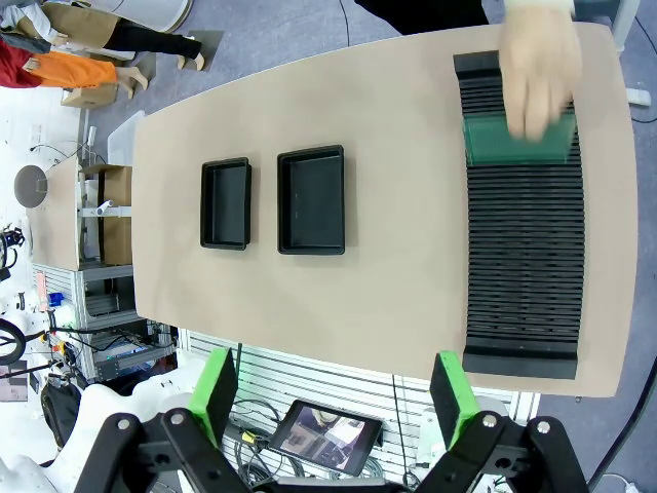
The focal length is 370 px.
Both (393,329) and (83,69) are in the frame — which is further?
(83,69)

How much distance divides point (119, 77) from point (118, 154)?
61.0 cm

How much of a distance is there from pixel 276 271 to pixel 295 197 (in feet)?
0.500

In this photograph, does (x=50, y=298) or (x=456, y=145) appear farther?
(x=50, y=298)

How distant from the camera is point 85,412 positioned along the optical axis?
0.766m

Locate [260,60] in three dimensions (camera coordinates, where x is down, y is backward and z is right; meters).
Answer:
(-1.064, -1.780, -0.365)

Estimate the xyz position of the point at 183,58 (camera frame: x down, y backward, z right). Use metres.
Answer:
(-1.282, -2.013, -0.933)

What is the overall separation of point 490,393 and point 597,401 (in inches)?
37.05

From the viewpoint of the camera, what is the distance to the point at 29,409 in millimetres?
2080

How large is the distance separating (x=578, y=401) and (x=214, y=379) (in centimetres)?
158.3

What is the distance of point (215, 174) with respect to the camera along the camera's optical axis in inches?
31.39

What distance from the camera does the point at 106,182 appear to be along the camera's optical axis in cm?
193.7

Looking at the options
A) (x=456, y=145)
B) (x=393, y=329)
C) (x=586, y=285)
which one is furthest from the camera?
(x=393, y=329)

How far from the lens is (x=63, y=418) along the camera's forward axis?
58.11 inches

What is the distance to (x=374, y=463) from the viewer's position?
802 millimetres

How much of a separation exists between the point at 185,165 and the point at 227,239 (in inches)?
9.40

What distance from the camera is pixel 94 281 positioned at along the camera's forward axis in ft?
7.119

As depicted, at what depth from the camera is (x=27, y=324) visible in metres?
1.396

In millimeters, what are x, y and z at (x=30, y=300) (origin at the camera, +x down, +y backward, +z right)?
(302, -1913, -2031)

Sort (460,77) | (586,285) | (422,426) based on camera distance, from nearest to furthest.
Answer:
(586,285) < (460,77) < (422,426)

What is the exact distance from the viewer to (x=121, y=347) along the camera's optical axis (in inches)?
83.35

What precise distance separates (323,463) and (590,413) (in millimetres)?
1169

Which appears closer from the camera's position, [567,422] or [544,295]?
[544,295]
